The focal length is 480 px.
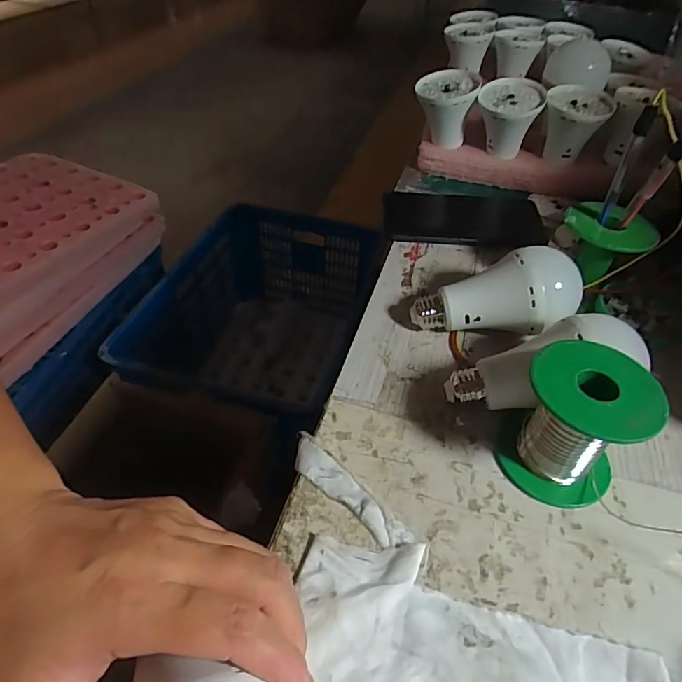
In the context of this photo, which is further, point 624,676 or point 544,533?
point 544,533

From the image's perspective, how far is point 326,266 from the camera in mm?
1352

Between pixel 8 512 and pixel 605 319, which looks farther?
pixel 605 319

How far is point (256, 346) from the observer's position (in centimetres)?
133.6

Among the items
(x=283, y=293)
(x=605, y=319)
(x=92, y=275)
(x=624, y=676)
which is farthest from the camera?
(x=283, y=293)

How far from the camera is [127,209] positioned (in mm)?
973

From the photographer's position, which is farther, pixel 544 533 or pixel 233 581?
pixel 544 533

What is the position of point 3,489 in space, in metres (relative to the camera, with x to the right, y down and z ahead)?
(-0.144, 0.064, 0.207)

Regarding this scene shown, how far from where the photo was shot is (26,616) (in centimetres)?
16.8

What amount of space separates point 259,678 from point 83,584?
2.75 inches

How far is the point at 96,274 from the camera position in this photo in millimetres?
945

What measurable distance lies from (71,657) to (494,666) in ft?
0.57

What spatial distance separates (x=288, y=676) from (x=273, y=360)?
1149mm

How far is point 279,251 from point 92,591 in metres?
1.25

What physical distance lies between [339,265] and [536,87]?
849 mm

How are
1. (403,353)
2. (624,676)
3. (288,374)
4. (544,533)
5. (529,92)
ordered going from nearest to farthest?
(624,676) < (544,533) < (403,353) < (529,92) < (288,374)

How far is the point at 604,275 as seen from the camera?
1.318 feet

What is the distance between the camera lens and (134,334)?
3.205ft

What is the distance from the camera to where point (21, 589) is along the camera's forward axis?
17.1cm

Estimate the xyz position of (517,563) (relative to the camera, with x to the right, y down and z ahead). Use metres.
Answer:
(0.094, 0.118, 0.257)

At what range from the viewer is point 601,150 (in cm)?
50.8

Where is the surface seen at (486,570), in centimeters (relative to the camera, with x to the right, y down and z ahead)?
(7.6, 12.0, 25.3)

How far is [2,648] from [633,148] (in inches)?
17.88
